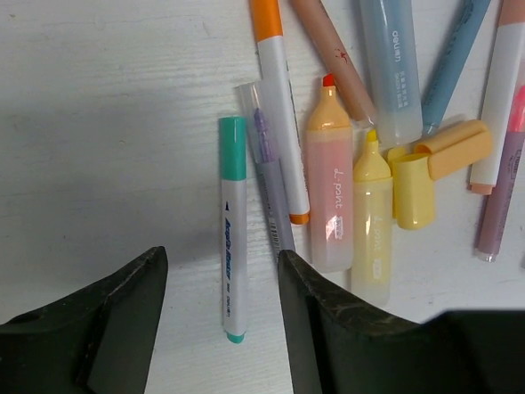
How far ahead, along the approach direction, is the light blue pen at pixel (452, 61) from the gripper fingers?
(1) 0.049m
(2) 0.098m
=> 2
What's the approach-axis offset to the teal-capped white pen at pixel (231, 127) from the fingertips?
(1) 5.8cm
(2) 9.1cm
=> 1
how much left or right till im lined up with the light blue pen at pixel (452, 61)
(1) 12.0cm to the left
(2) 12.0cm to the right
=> 2
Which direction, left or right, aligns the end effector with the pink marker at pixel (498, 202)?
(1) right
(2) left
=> 1
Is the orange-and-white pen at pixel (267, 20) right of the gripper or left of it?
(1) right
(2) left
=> 1
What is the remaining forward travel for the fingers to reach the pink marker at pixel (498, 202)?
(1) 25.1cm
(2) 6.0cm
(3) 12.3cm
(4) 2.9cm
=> 2
